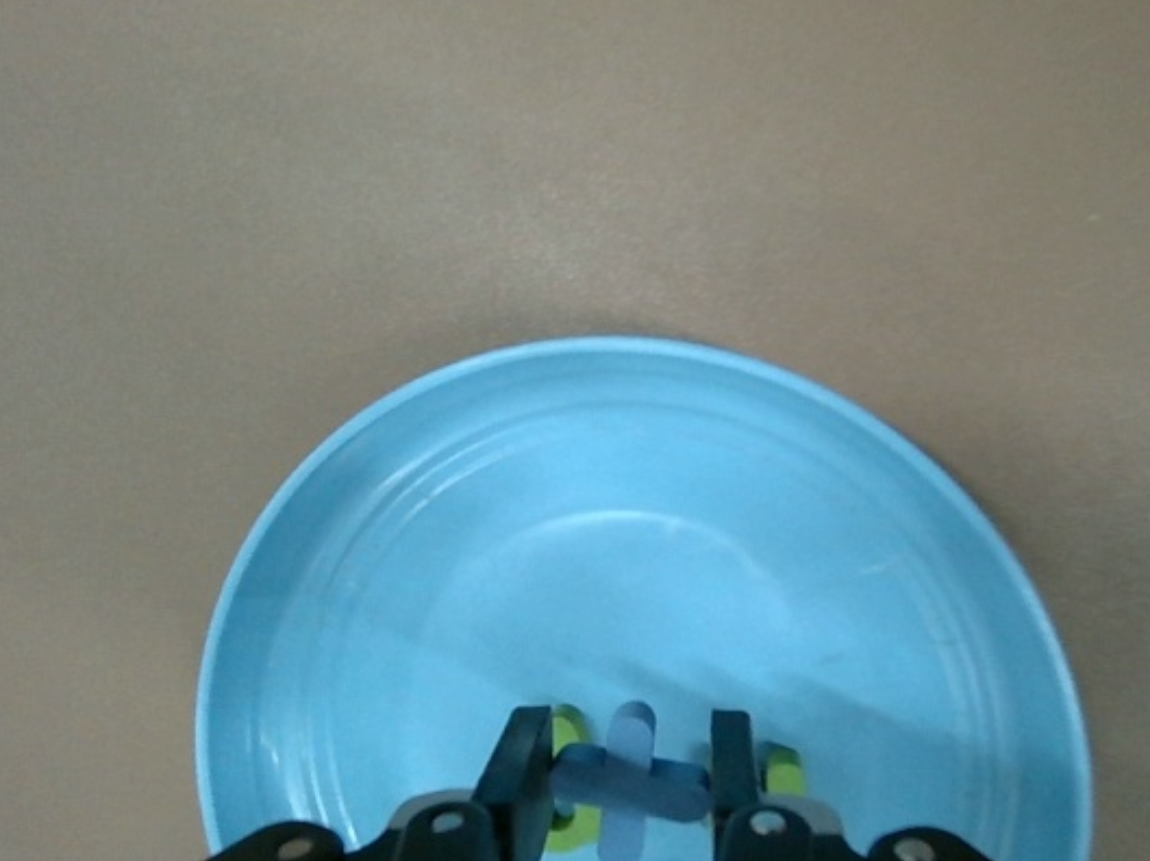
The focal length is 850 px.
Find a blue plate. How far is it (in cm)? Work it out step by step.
Location: (594, 525)
Edges: (230, 577), (1056, 640)
Apparent size = √((1056 − 230)² + (640 − 577)²) = 828 px
Real size ≈ 17.9 cm
Depth = focal length × real size / apparent size = 850 × 17.9 / 828 = 18.4 cm
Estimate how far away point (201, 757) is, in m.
0.196
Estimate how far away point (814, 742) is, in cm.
19.7
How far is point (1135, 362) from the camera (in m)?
0.184
